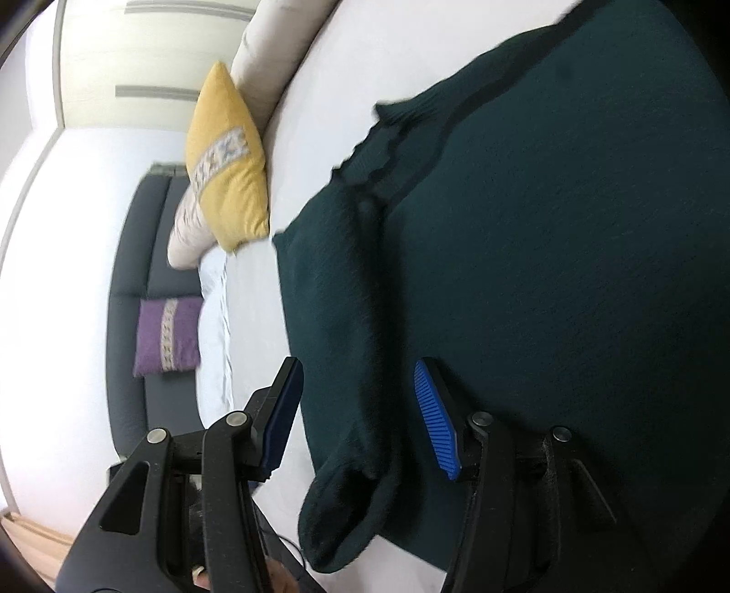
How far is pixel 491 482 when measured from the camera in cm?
5.5

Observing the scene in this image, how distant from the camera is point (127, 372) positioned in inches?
45.82

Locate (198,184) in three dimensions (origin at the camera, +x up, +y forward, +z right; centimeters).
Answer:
(27.2, 56.1, -38.4)

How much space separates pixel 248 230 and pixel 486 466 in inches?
21.98

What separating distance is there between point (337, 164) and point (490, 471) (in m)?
0.275

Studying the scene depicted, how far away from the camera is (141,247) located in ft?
4.424

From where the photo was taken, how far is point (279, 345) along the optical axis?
0.397 metres

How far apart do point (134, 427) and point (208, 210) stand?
4.646 feet

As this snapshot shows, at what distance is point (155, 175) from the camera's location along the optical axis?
148.9cm

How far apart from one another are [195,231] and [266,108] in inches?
26.52

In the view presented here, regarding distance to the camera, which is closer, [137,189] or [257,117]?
[257,117]

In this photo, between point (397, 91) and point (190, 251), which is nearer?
point (397, 91)

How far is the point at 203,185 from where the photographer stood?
21.26 inches

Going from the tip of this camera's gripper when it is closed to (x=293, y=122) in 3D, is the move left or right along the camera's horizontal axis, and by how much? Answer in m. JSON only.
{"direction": "left", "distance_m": 0.115}

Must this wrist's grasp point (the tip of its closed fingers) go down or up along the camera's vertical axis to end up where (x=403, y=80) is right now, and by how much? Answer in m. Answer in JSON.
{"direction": "up", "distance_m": 0.204}

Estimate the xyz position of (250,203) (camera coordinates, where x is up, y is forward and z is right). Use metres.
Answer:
(0.187, 0.509, -0.212)

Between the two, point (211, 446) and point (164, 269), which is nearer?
point (211, 446)

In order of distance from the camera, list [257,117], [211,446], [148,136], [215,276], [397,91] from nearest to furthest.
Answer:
[211,446] → [397,91] → [257,117] → [215,276] → [148,136]

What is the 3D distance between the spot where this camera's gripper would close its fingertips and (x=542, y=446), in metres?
0.086

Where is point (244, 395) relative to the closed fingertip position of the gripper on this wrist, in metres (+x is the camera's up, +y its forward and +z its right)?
(-0.212, 0.526, -0.294)

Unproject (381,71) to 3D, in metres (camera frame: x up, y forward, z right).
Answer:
(0.202, 0.193, 0.020)

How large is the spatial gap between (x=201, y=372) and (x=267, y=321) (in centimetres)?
92.3

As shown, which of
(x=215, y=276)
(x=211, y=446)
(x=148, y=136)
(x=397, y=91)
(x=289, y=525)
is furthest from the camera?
(x=148, y=136)

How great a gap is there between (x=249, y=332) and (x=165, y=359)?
0.928m

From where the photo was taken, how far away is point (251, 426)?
0.079m

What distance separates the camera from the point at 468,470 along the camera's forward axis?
2.60 inches

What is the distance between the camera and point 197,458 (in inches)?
2.50
